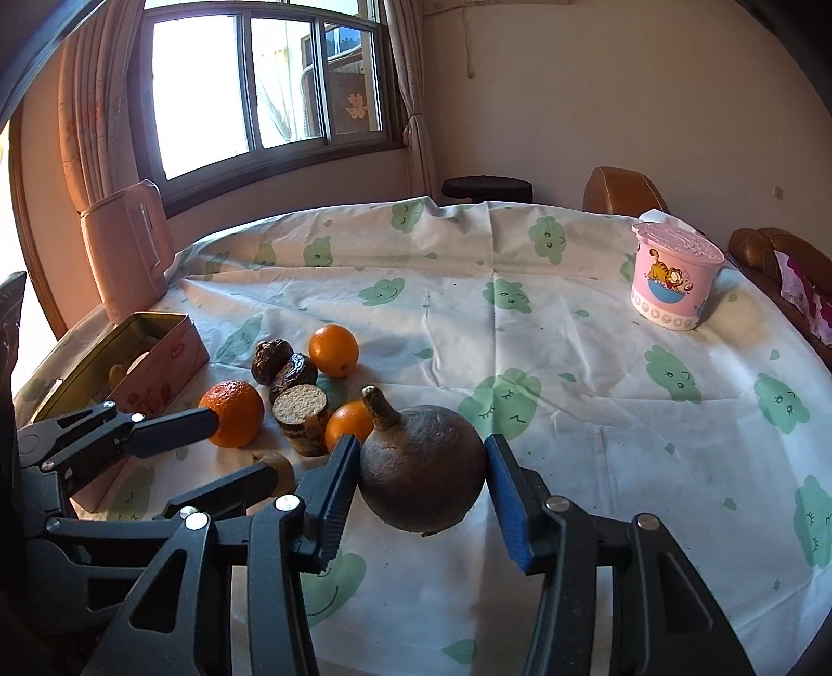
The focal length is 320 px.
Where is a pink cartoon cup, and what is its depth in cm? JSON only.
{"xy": [677, 263], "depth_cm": 20.3}
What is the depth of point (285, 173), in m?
1.268
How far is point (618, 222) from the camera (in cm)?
32.5
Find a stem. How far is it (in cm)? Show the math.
Position in the image: (385, 416)
Edges: (372, 385), (390, 428)
Size in pixels = sqrt((390 - 372)^2 + (428 - 385)^2) = 47 px
Actual size ≈ 1.6 cm
Depth = focal length * actual size / size in pixels = 320 * 1.6 / 47 = 10.9 cm
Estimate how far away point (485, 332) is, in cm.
24.5
